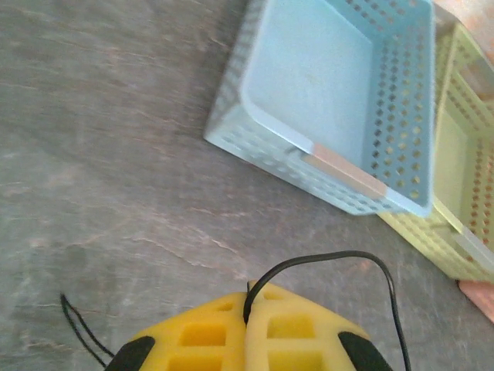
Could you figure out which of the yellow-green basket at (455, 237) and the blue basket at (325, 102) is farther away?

The blue basket.

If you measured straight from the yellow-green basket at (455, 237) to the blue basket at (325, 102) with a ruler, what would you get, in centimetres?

I'd say 19.8 cm.

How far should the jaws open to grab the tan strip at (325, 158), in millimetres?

About 15 mm.

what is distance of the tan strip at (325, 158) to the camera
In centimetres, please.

Around 21.4 cm.

